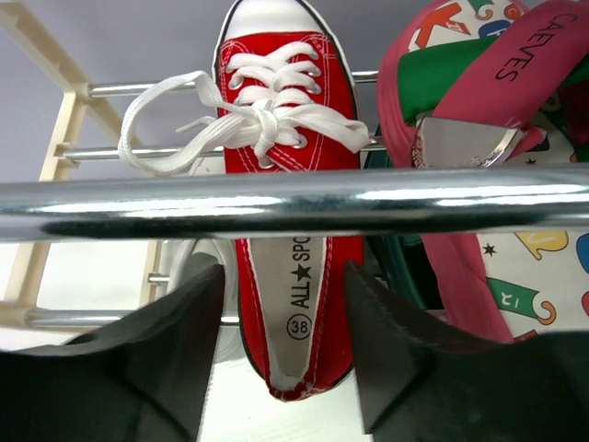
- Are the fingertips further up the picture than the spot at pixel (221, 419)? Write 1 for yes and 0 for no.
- 1
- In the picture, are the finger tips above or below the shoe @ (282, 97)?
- below
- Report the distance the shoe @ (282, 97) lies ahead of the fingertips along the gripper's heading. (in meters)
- 0.08 m
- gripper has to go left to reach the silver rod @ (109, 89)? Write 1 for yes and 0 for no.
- 1
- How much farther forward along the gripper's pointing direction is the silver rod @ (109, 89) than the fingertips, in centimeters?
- 17 cm
